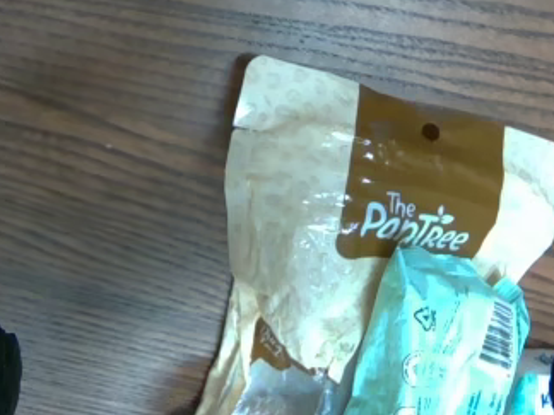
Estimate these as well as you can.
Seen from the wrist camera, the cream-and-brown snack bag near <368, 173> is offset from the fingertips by 32 mm to the right.
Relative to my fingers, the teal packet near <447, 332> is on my right.
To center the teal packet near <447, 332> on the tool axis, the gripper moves 61 mm to the right and 73 mm down.
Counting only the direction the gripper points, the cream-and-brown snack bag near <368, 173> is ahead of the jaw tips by 107 mm.
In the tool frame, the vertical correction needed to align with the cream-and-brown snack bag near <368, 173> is 21 mm down.
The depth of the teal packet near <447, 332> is 201 mm.
